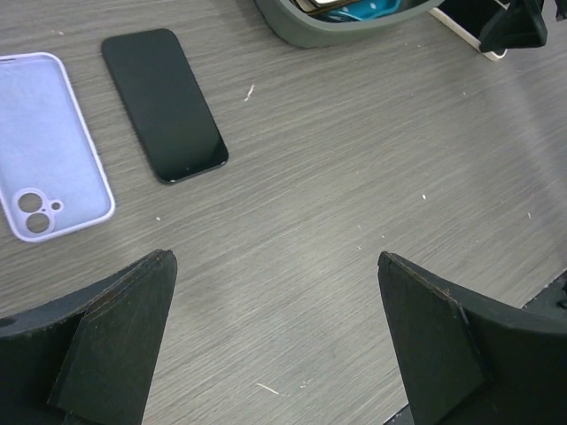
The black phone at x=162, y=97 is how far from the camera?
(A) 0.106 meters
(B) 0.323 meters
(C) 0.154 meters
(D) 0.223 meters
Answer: B
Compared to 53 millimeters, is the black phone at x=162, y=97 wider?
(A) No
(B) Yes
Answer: B
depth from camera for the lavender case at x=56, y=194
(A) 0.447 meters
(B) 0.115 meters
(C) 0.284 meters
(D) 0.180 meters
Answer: C
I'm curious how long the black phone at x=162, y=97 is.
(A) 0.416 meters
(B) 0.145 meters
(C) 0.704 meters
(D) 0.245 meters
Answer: B
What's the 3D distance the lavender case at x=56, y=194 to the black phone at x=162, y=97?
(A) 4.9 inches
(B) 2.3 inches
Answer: A
